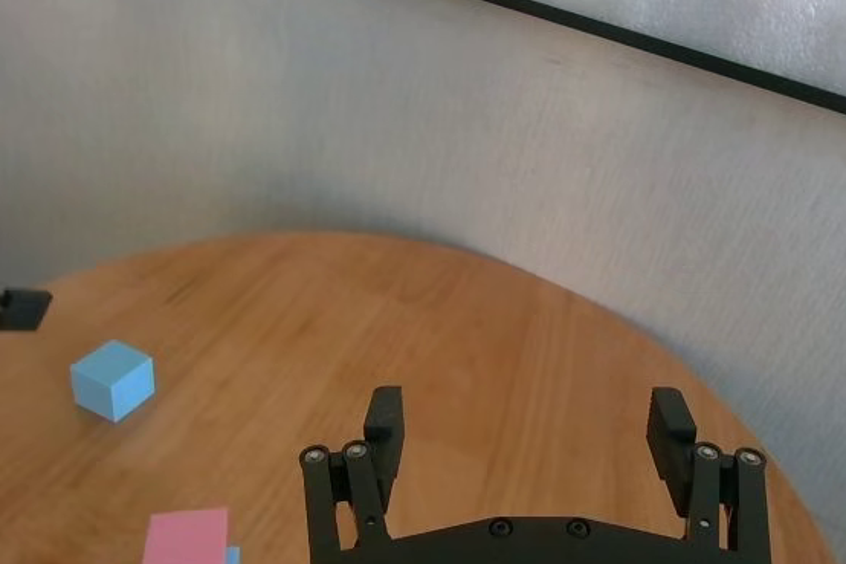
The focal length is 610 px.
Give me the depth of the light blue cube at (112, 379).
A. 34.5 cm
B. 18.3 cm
A.
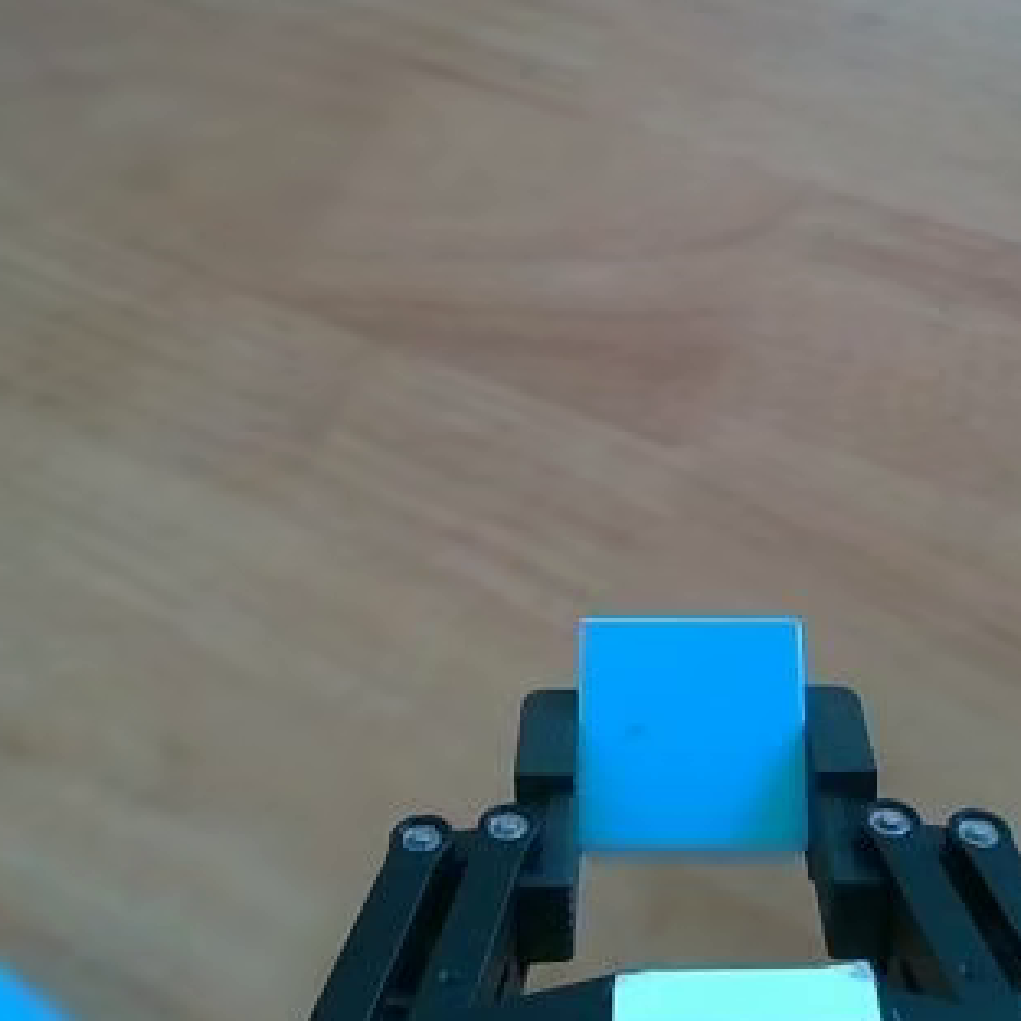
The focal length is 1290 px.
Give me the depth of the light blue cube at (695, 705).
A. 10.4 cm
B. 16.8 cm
B.
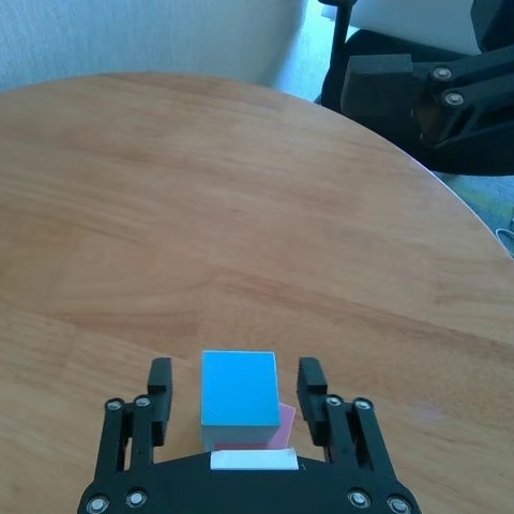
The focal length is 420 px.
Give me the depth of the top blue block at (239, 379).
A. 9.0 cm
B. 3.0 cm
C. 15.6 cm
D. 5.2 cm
C.
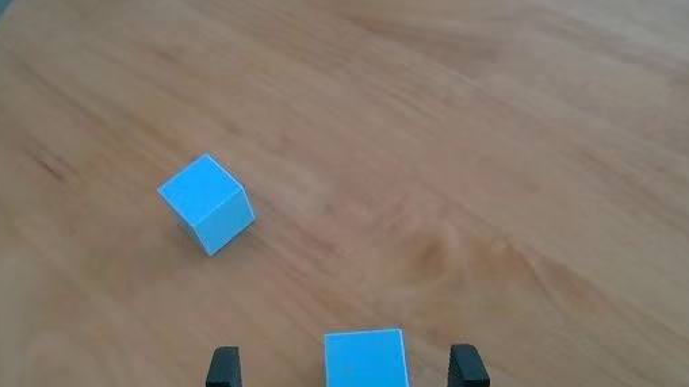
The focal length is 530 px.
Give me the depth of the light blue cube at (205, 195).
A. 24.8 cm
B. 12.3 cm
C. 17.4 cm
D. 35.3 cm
A.
